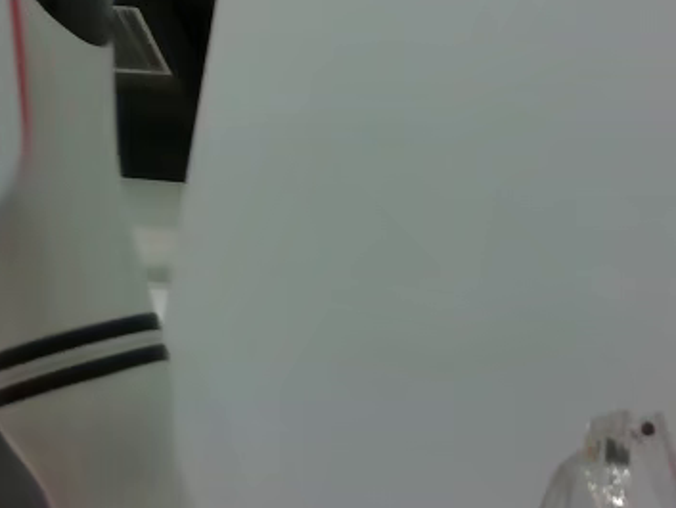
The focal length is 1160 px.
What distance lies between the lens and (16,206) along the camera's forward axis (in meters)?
0.411

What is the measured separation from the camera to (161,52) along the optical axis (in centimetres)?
347.3

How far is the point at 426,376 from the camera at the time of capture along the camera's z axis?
771 millimetres

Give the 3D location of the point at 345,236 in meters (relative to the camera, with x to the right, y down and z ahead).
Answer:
(0.005, -0.012, 0.799)

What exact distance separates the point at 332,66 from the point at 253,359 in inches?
8.53

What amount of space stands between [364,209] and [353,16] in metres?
0.145

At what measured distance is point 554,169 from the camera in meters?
0.791

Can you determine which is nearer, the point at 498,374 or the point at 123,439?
the point at 123,439

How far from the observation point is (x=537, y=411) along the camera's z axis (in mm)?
757

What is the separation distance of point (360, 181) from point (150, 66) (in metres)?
2.772

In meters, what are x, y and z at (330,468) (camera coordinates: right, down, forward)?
(-0.005, 0.142, 0.767)

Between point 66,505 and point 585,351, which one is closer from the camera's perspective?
point 66,505

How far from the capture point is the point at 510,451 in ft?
2.473

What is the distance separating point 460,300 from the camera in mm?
779

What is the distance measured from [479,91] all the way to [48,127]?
0.452 meters

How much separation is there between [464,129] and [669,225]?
0.152 m

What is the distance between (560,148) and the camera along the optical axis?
794mm

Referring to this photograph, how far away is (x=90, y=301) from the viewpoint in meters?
0.423

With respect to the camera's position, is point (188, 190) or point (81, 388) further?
point (188, 190)

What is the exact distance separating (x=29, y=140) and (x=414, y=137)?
1.428 feet

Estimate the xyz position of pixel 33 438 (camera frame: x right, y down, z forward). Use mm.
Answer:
(-111, 67, 425)
